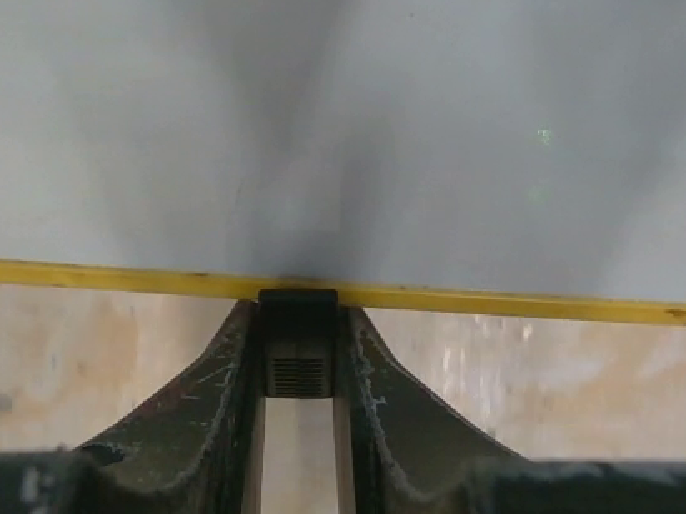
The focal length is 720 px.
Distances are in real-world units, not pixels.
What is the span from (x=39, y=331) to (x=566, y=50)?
4.93 inches

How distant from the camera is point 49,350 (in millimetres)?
157

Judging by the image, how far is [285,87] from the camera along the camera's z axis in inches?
3.43

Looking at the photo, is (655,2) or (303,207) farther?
(303,207)

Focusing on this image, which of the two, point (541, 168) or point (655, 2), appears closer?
point (655, 2)

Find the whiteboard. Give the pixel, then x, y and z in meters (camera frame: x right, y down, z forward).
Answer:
(318, 30), at (-0.003, -0.026, 0.080)

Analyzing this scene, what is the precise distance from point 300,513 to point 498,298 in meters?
0.073

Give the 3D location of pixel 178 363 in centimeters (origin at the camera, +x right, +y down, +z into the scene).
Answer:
(-3.6, 2.3, 16.0)

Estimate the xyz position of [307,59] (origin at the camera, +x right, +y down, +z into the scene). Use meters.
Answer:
(-0.004, -0.023, 0.083)

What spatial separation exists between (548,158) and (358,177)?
26 mm

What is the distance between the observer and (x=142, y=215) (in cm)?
10.9

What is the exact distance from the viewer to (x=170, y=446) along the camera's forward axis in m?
0.076

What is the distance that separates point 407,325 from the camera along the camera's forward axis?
0.537 ft

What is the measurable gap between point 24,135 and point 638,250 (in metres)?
0.093

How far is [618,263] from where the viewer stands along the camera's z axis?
117mm

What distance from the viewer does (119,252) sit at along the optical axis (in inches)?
4.63

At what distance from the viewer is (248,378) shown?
10.1 centimetres

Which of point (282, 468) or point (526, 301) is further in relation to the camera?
point (282, 468)
